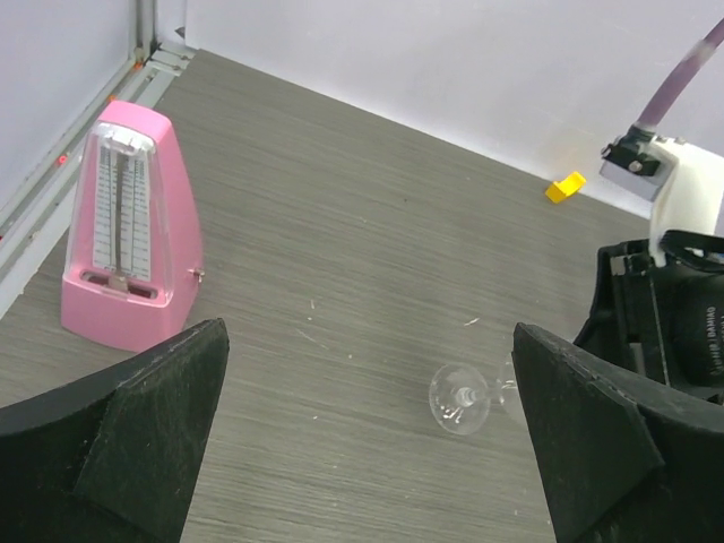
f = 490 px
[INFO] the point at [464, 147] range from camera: 77.1cm.
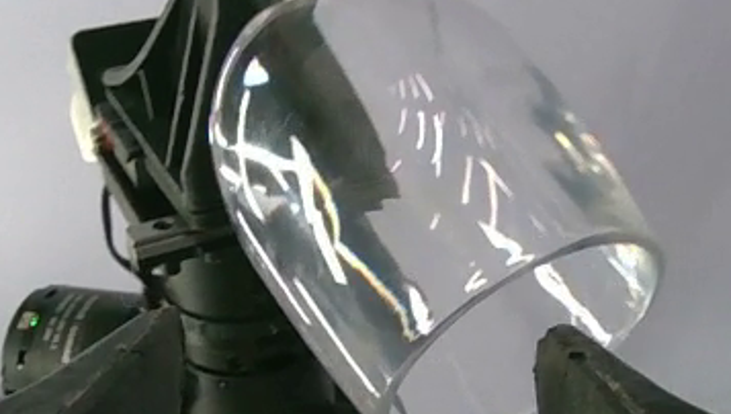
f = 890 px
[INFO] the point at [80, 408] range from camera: 9.9cm.
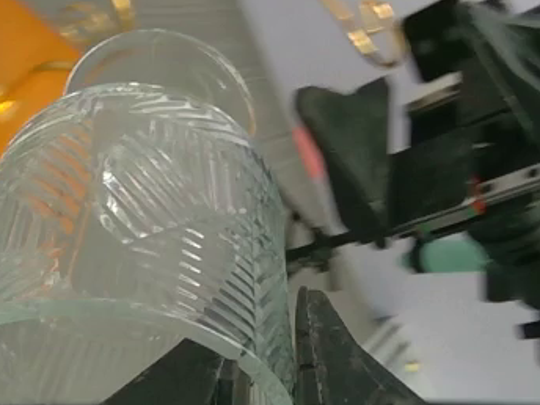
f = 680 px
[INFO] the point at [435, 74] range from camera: 37.2cm.
